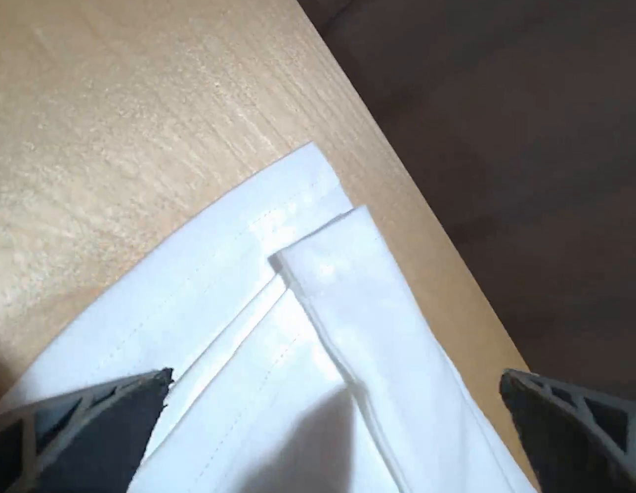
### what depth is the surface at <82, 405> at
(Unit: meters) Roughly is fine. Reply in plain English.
The camera sees the surface at <82, 405> at a depth of 0.09 meters.

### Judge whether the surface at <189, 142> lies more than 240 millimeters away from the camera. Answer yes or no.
no

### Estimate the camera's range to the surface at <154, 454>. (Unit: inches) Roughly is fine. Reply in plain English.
From where the picture was taken, the surface at <154, 454> is about 5 inches away.

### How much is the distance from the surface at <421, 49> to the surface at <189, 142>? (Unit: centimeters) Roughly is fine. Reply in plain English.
Measured in 3D, the distance from the surface at <421, 49> to the surface at <189, 142> is 65 centimeters.

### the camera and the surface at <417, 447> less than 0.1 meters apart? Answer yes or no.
no

